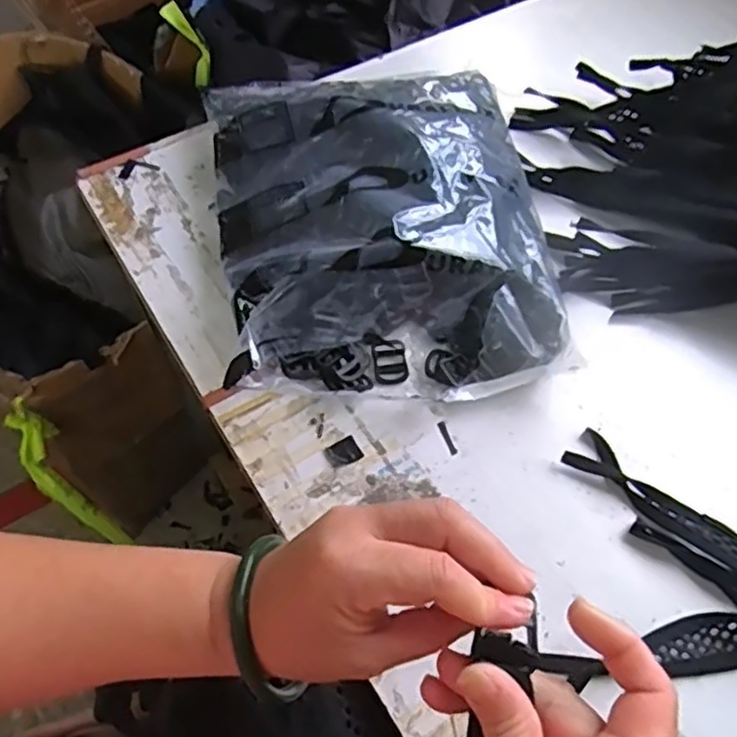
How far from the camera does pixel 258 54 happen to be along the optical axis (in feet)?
2.89

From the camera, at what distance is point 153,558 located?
1.044 ft

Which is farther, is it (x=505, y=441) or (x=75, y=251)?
(x=75, y=251)

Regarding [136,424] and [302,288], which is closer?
[302,288]

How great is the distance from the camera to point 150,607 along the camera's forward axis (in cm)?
30.3

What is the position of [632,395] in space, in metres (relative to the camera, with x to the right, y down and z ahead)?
(0.206, 0.021, 0.532)

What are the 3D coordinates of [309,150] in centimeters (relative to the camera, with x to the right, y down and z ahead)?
(-4.9, -18.4, 57.4)

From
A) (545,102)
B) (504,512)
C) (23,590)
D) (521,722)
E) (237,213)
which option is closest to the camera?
(521,722)

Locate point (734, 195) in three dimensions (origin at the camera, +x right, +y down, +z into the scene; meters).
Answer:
(0.306, -0.144, 0.569)

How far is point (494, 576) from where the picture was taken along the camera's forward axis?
27.8 cm

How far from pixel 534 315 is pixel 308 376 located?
178mm

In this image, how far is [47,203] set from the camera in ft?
3.30

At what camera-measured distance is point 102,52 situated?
100.3 centimetres

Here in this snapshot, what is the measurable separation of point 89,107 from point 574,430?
93.2 centimetres

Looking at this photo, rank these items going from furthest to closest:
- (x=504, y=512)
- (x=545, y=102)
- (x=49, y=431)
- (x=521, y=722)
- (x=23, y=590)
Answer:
(x=49, y=431) > (x=545, y=102) > (x=504, y=512) > (x=23, y=590) > (x=521, y=722)

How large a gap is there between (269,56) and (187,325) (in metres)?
0.49

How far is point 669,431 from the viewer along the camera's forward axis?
525 mm

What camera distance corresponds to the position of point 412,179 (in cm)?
52.7

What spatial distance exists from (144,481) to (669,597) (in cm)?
80.7

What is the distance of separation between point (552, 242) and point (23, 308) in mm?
801

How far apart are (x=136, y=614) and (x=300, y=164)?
392mm

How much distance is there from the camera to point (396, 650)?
0.28 m
